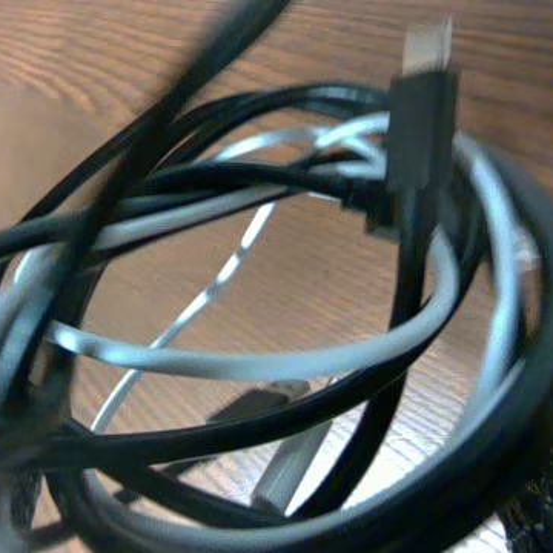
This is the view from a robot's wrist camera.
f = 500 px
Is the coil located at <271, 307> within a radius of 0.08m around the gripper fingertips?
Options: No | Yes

No

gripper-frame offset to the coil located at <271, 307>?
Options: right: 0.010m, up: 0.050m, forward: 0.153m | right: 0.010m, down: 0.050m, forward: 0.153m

right: 0.010m, down: 0.050m, forward: 0.153m

